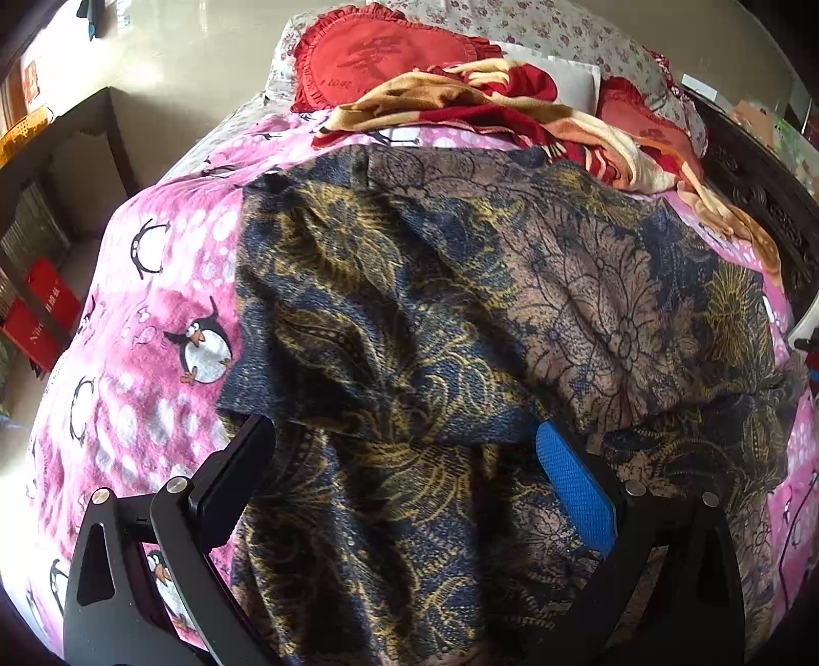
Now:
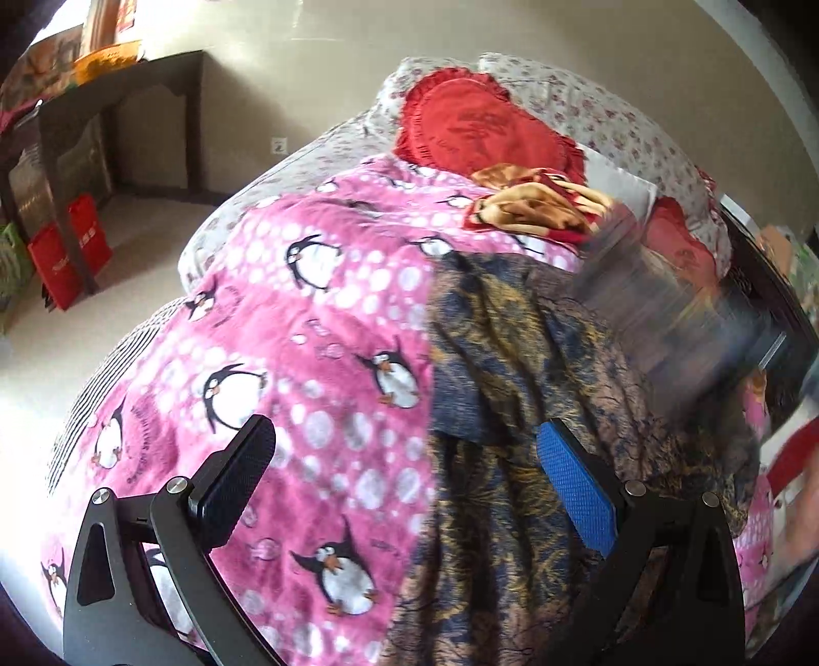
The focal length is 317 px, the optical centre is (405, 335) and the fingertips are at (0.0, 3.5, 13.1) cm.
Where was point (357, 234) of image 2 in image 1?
[183, 202]
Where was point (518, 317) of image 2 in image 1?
[348, 222]
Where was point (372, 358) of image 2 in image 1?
[186, 331]
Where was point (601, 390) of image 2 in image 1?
[523, 295]
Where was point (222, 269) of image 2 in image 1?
[97, 287]
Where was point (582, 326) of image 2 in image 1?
[468, 206]
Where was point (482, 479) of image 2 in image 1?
[311, 469]
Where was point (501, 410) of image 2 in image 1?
[319, 361]
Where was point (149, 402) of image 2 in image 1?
[47, 432]
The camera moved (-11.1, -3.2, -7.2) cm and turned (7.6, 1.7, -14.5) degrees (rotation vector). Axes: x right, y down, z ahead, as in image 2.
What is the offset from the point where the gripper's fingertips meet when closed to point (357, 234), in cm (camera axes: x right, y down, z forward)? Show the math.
Match in image 1: (183, 202)
Lens distortion: too large to triangulate
Estimated depth ≈ 27.3 cm
Right of the camera ≈ -4.4 cm
Down from the camera ≈ -9.1 cm
From the fingertips = (right, down, depth) - fingertips = (-4.4, -9.1, 27.3) - (0.0, 3.5, 13.1) = (-4.4, -12.6, 14.2) cm
Between the fingers? no
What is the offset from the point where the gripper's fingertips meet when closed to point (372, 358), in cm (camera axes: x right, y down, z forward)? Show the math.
Match in image 1: (186, 331)
Lens distortion: too large to triangulate
Estimated depth ≈ 22.3 cm
Right of the camera = (x - centre x) × depth / focal length = (372 - 405) × 22.3 / 317 = -2.3 cm
Down from the camera = (y - centre y) × depth / focal length = (358 - 335) × 22.3 / 317 = 1.6 cm
From the fingertips = (right, down, depth) - fingertips = (-2.3, 1.6, 22.3) - (0.0, 3.5, 13.1) = (-2.3, -1.9, 9.2) cm
Between the fingers? no
